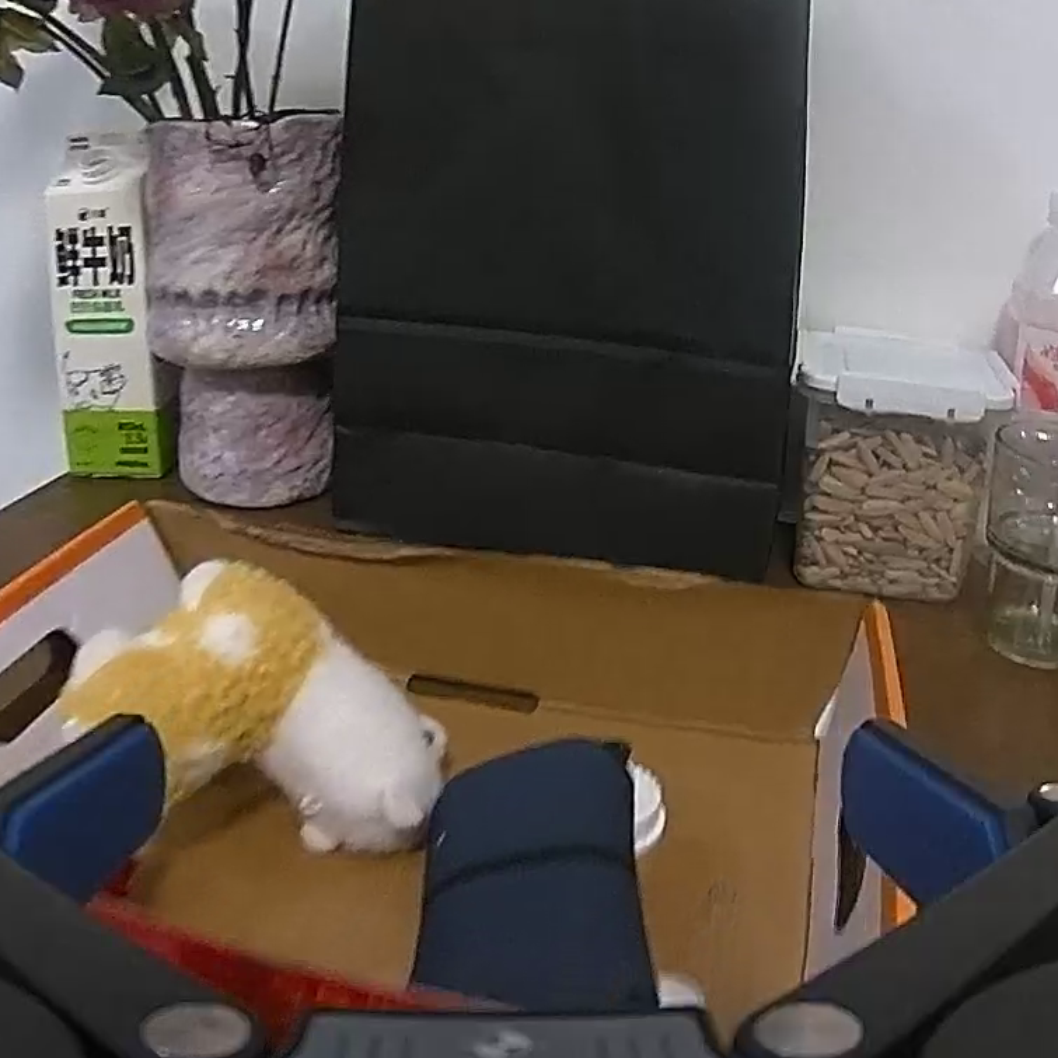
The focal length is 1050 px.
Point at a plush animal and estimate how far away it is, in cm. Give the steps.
Location: (243, 678)
Edge pixels: (140, 634), (422, 825)
Apparent size = √((422 - 140)² + (825 - 634)²) = 341 px
Real size ≈ 11.3 cm
Depth = focal length × real size / apparent size = 1050 × 11.3 / 341 = 34.8 cm
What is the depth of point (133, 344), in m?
0.654
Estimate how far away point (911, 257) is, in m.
0.580
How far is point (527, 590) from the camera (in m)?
0.427
